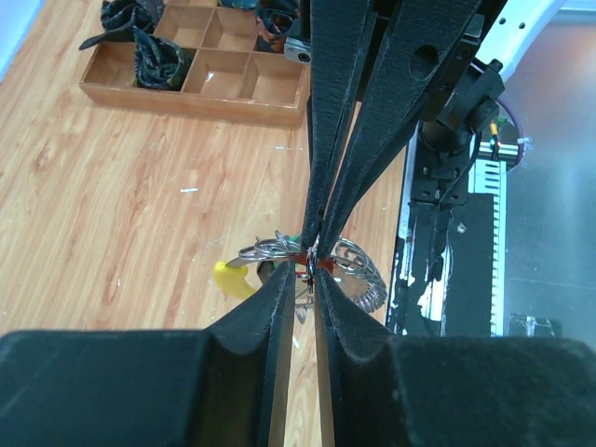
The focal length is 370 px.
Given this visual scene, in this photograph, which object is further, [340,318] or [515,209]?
[515,209]

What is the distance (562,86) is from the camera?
0.516m

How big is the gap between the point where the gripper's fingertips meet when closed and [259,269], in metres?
0.032

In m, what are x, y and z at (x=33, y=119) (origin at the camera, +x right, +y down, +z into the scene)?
(-0.450, -0.179, 0.599)

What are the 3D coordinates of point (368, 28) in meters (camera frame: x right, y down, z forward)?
(0.020, -0.060, 0.110)

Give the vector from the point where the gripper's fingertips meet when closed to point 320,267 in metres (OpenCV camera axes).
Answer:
(0.007, -0.003, -0.011)

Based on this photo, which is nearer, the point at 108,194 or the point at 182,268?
the point at 182,268

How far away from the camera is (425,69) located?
111 mm

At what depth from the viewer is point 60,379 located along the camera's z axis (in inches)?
1.26

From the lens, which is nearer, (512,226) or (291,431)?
(291,431)

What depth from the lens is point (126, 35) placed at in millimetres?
550

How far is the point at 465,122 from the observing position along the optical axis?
388 millimetres

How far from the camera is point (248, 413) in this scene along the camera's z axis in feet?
0.199

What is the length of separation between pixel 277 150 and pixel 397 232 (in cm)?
20.6

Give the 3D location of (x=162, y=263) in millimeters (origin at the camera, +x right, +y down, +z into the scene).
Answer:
(-191, 49, 489)

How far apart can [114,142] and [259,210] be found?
10.60 inches

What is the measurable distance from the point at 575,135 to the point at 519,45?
22.5 centimetres

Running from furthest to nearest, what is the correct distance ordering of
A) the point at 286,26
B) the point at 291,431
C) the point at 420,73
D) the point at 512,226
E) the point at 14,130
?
1. the point at 14,130
2. the point at 286,26
3. the point at 512,226
4. the point at 291,431
5. the point at 420,73

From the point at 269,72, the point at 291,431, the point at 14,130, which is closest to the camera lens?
the point at 291,431

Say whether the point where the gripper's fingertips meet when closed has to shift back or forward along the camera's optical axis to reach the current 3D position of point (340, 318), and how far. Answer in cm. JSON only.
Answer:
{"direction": "back", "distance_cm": 6.0}

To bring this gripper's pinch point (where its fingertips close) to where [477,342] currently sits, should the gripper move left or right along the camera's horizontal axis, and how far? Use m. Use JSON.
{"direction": "right", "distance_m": 0.017}

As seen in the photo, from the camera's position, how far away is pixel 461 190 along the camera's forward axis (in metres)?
0.473

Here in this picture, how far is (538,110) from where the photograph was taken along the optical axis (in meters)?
0.507

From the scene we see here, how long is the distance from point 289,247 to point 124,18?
0.584 meters

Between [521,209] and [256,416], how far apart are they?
49.4 centimetres

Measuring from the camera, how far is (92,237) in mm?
514

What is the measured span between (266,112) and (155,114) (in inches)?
7.62
